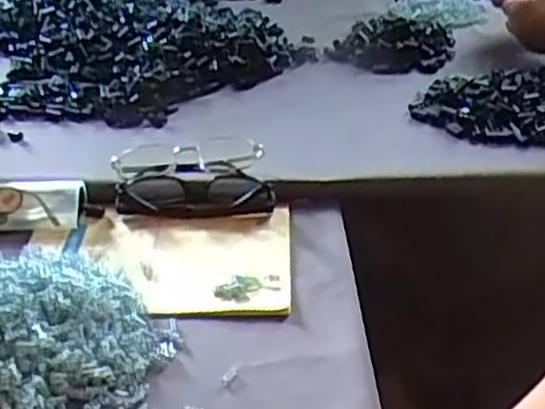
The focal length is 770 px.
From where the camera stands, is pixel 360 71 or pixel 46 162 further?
pixel 360 71

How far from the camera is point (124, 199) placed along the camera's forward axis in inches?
25.61

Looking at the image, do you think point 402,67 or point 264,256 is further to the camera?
point 402,67

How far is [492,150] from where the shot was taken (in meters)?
0.733

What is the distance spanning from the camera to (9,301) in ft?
1.694

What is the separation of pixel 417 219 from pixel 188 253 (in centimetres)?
21.8

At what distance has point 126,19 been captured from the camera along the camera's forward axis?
0.967 meters

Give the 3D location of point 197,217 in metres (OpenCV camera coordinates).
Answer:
(-0.064, 0.011, 0.655)

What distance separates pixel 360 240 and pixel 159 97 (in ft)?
0.913

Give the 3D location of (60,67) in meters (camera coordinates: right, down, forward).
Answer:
(-0.240, -0.156, 0.878)

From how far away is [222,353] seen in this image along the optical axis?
521 millimetres

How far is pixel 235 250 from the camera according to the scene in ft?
2.029

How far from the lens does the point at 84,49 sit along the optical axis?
911mm

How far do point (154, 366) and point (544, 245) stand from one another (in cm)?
41.3

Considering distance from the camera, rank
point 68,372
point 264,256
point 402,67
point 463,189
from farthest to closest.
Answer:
point 402,67, point 463,189, point 264,256, point 68,372

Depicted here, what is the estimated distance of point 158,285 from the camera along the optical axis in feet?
1.902

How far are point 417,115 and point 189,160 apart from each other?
0.257 meters

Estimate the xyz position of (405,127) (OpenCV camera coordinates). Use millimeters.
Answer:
(141, -81, 808)

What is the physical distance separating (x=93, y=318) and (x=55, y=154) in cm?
27.3

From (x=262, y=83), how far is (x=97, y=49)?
20.4cm

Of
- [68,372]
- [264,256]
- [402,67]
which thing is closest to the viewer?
[68,372]

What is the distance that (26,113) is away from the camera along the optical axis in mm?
804

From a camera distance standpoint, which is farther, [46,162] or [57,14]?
[57,14]
